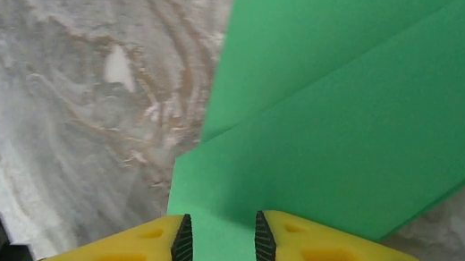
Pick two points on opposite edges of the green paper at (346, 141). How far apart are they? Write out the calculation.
Actual size ~ 3.6 cm
Opposite edges: (313, 83), (396, 228)
Apparent size = sqrt((396 - 313)**2 + (228 - 83)**2) = 167 px
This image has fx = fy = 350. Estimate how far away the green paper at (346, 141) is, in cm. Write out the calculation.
Distance = focal length * actual size / apparent size = 350 * 3.6 / 167 = 7.5 cm
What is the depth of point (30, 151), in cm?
22.4
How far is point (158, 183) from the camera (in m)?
0.136
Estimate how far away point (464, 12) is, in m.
0.064
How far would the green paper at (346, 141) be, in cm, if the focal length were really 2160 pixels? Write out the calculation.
Distance = focal length * actual size / apparent size = 2160 * 3.6 / 167 = 46.6 cm
